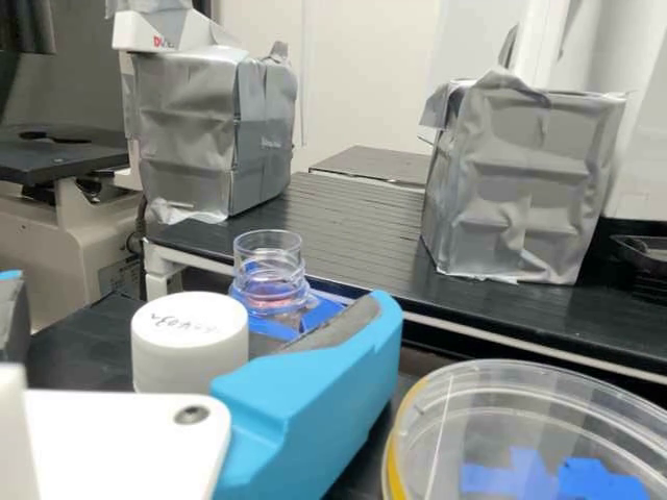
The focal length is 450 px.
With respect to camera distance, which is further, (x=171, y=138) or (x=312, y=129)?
(x=312, y=129)

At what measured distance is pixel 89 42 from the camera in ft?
3.330

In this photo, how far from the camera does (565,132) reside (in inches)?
10.07

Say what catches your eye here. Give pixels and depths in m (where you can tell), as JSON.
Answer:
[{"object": "bottle", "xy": [269, 261], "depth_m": 0.220}, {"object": "round white cap", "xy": [190, 338]}]

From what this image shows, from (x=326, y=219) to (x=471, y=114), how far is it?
154 millimetres

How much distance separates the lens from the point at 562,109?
0.251 metres

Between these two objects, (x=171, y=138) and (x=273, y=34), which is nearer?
(x=171, y=138)

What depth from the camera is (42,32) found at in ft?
1.337

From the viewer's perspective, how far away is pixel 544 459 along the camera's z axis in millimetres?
129

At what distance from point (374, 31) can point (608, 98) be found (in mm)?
864

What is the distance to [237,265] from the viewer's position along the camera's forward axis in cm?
22.1

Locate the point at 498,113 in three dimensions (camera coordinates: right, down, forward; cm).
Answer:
(8.9, -7.6, 25.4)

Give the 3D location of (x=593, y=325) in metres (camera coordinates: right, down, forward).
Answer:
(0.134, 0.040, 0.240)

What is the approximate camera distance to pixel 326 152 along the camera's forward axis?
1.140 meters

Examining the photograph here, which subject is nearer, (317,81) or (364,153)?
(364,153)

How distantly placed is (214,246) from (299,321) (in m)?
0.110

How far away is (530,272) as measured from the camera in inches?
11.25

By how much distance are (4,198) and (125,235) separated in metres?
0.109
